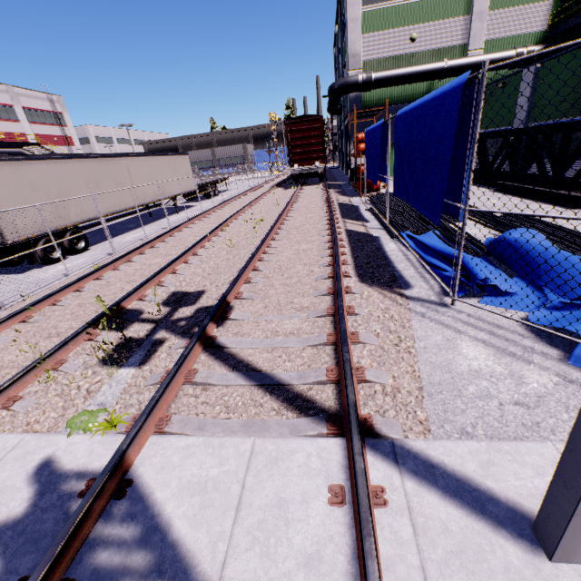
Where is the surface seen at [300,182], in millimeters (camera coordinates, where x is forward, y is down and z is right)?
(25500, -9443, 916)

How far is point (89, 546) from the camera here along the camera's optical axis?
6.82ft

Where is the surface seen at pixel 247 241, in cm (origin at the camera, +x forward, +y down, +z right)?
(962, -161, -143)

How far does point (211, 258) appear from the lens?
8.52 meters

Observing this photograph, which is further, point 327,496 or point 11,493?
point 11,493

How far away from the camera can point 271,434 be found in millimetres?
2842

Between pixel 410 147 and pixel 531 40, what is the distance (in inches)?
921

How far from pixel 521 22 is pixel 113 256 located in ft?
92.8

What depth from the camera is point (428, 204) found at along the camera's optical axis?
198 inches

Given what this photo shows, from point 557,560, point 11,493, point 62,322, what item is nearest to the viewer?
point 557,560

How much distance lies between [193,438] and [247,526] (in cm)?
100

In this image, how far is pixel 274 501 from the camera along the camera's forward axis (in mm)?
2213

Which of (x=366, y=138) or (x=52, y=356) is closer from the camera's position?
(x=52, y=356)

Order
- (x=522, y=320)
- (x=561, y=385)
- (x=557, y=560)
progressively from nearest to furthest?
(x=557, y=560)
(x=561, y=385)
(x=522, y=320)

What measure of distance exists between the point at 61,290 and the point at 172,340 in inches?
160

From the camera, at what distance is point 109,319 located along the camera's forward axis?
209 inches

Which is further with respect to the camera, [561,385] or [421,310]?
[421,310]

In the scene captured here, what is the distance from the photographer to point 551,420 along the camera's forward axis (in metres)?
2.71

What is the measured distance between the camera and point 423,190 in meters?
5.32

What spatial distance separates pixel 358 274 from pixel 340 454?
403 cm

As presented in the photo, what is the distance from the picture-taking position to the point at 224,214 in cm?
1523

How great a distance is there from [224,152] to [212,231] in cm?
7004

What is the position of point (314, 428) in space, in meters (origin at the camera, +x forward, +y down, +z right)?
(2.80, 1.33, 0.23)
